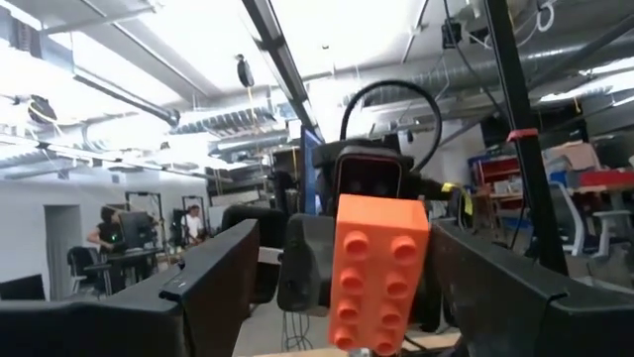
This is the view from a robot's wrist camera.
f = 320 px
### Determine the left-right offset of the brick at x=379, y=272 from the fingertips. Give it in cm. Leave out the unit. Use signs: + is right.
1.2

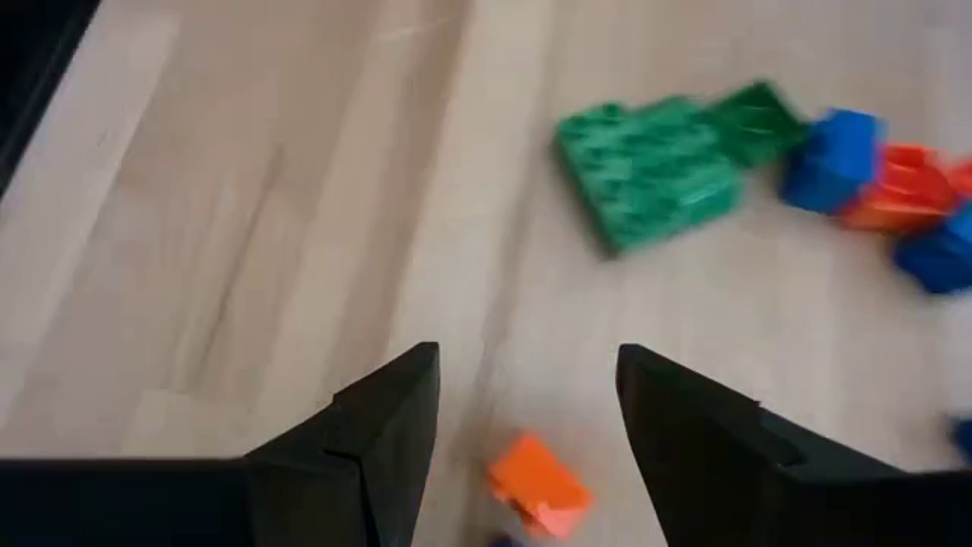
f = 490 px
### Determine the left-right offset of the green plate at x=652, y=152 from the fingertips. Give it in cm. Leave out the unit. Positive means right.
5.8

